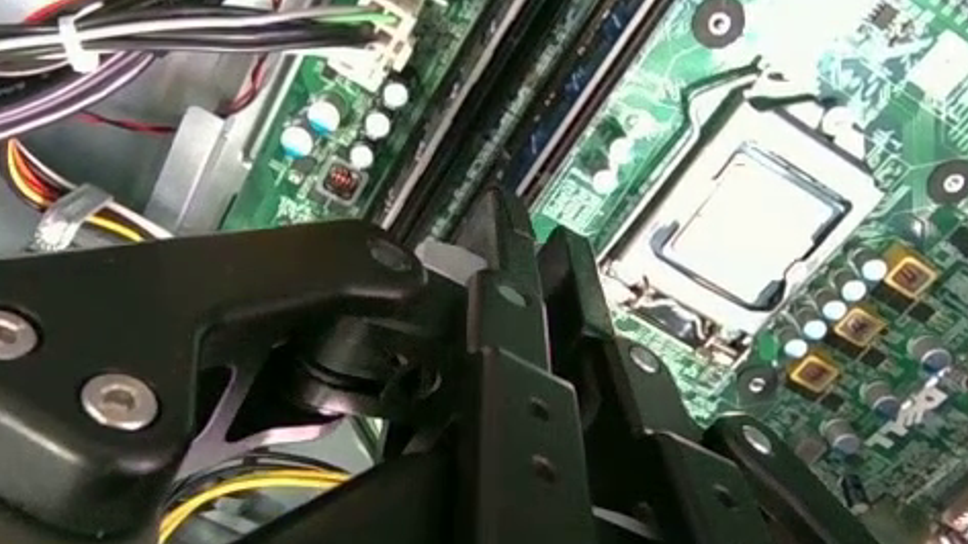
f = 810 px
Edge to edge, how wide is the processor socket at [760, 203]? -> I'd put it at 5.6 cm.
